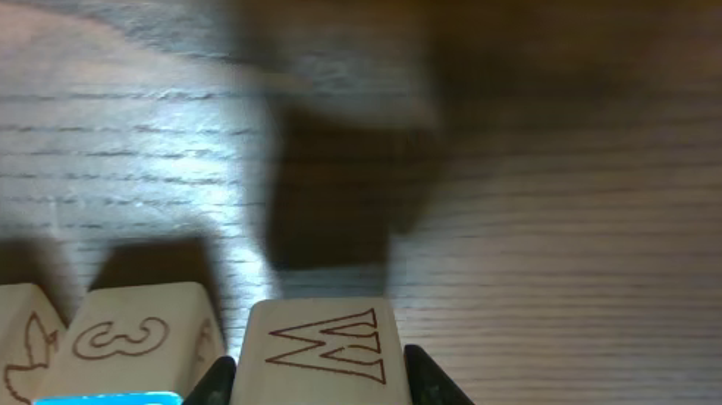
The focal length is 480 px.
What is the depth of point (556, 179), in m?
0.099
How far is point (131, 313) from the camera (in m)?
0.108
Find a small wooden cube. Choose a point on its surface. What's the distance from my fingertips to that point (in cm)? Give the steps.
Where the fingertips would meet: at (306, 392), depth ≈ 9.5 cm
Small wooden cube: at (320, 396), depth ≈ 7.8 cm
Forward = object depth - fingertip depth = 7.8 - 9.5 = -1.7 cm
Right of the fingertips ≈ 0.2 cm
Down from the fingertips ≈ -0.5 cm
Straight-line distance = sqrt(forward^2 + right^2 + down^2) = sqrt((-1.7)^2 + 0.2^2 + (-0.5)^2) = 1.8 cm
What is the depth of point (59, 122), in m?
0.091
